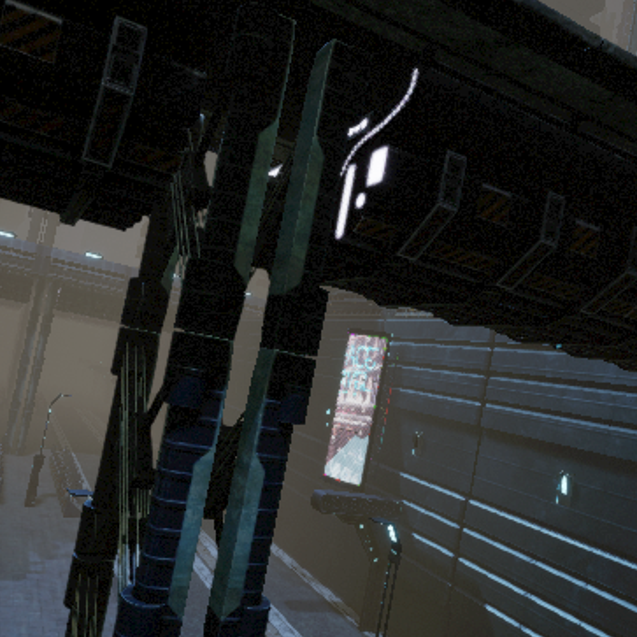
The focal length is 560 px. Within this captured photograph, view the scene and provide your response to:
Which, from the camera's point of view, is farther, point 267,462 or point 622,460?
point 622,460

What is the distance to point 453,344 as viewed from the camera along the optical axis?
21.7 metres

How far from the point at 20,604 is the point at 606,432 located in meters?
17.9

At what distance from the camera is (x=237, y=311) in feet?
16.3

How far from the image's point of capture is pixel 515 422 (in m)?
18.5

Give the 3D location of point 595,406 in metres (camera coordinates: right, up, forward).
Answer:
(7.26, -2.42, 16.55)

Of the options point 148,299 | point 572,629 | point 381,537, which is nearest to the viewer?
point 148,299

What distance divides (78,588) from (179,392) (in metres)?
3.73

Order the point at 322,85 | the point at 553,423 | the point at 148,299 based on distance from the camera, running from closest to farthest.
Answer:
the point at 322,85, the point at 148,299, the point at 553,423

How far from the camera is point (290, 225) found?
538 centimetres

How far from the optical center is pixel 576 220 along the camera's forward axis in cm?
663

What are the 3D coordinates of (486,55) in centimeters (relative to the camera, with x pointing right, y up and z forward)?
(150, 243, 562)

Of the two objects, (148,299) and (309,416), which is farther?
(309,416)

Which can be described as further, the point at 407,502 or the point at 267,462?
the point at 407,502

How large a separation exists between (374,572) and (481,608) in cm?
448

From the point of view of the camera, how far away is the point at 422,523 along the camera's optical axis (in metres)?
20.7

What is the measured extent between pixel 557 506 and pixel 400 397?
7371mm

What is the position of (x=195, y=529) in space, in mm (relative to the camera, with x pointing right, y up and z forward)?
(-1095, -1855, 4759)

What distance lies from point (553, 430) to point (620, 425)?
1751mm

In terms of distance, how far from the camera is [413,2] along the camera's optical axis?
16.3ft

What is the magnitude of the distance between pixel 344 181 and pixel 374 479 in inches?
758

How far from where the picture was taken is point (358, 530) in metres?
21.0

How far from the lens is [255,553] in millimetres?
5067
